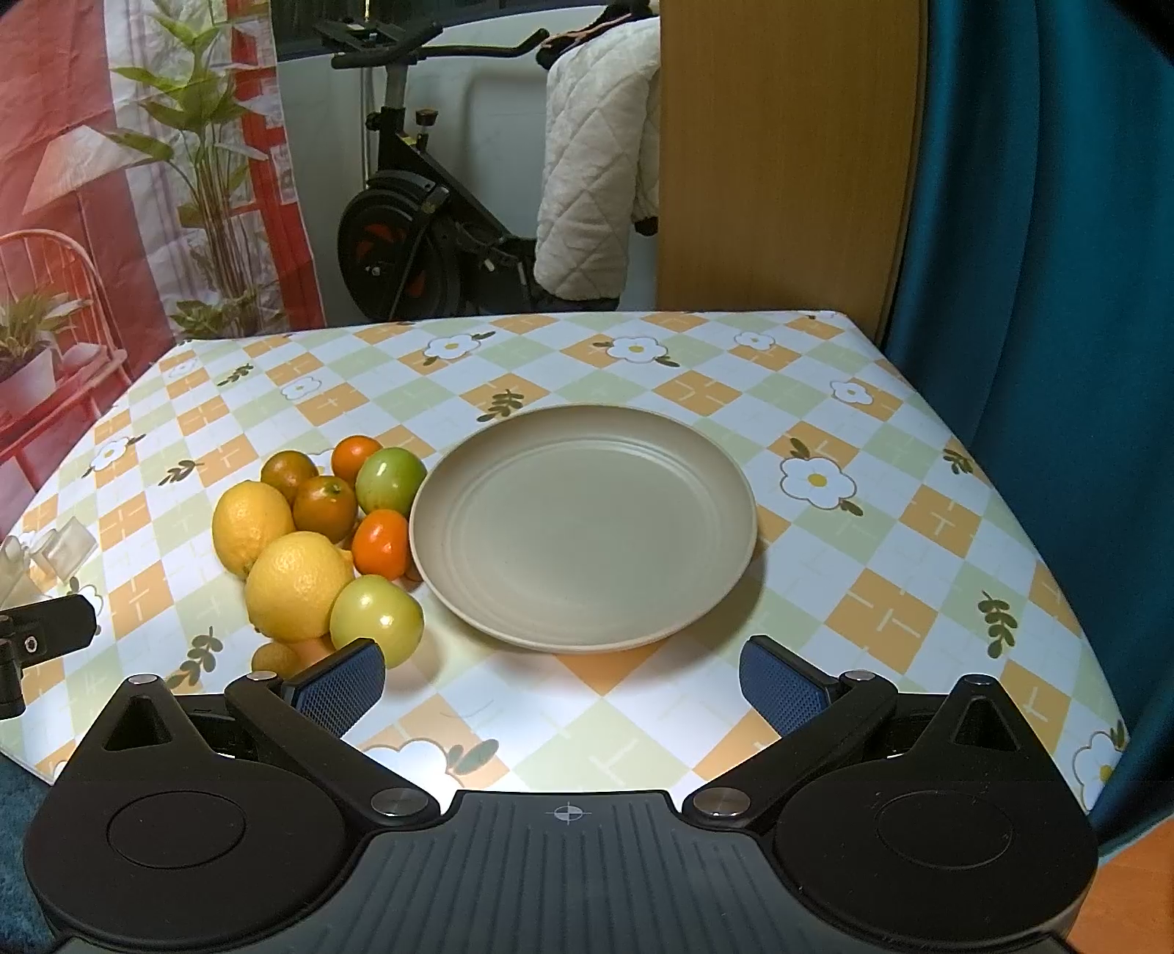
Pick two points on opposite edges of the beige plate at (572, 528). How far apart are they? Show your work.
Real size ≈ 19.2 cm
Edges: (410, 528), (756, 528)
Apparent size = 756 - 410 = 346 px
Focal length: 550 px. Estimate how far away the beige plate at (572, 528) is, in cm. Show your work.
Depth = focal length · real size / apparent size = 550 · 19.2 / 346 = 30.5 cm
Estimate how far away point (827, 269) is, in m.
0.560
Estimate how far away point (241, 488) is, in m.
0.289
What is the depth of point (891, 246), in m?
0.497
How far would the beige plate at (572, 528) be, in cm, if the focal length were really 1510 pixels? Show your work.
Depth = focal length · real size / apparent size = 1510 · 19.2 / 346 = 83.8 cm
